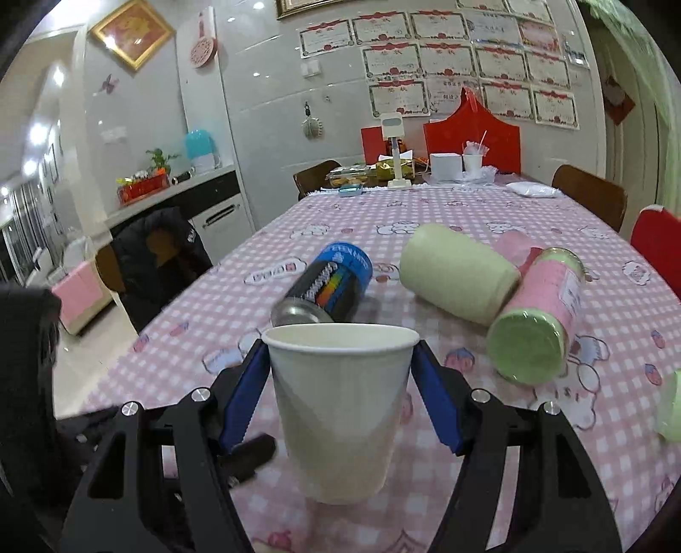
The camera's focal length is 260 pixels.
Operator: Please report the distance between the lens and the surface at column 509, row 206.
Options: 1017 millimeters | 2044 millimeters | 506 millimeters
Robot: 506 millimeters
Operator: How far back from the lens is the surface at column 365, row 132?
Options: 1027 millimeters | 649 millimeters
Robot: 1027 millimeters
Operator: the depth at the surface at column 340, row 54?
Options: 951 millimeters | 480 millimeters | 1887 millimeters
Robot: 951 millimeters
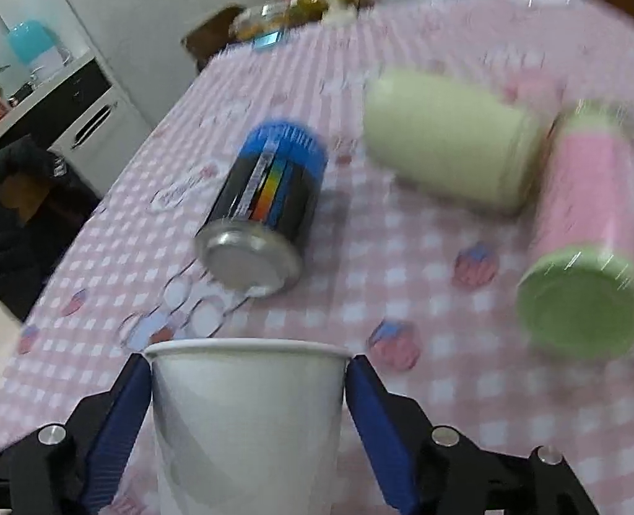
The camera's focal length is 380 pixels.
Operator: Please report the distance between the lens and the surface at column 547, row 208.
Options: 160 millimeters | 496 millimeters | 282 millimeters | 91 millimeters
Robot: 160 millimeters
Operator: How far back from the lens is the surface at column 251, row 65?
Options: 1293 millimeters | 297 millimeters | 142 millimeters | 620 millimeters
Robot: 620 millimeters
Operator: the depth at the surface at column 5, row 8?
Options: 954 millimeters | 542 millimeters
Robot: 954 millimeters
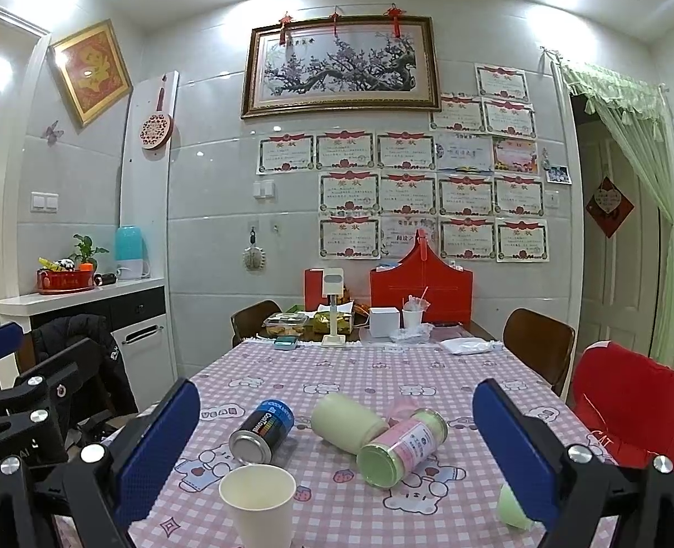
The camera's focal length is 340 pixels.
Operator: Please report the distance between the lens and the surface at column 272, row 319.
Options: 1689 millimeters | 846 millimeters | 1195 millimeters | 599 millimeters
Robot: 1195 millimeters
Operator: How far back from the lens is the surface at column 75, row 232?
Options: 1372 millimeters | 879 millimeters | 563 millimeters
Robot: 1372 millimeters
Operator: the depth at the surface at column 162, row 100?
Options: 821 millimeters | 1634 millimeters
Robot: 1634 millimeters
